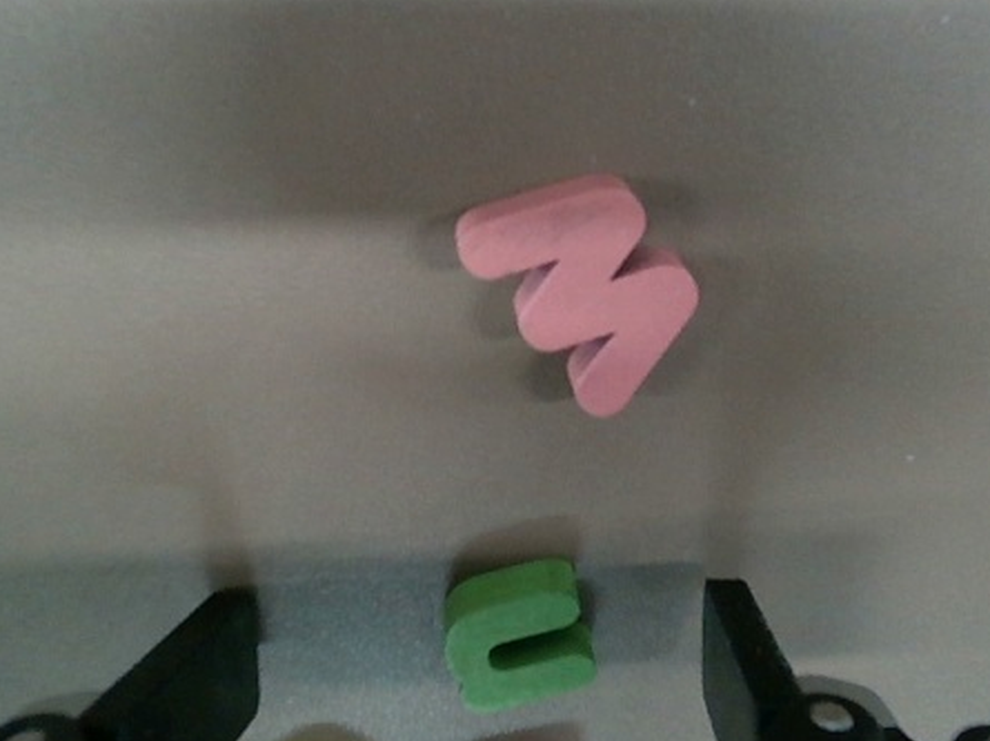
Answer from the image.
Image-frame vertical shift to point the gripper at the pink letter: up
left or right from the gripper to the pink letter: right
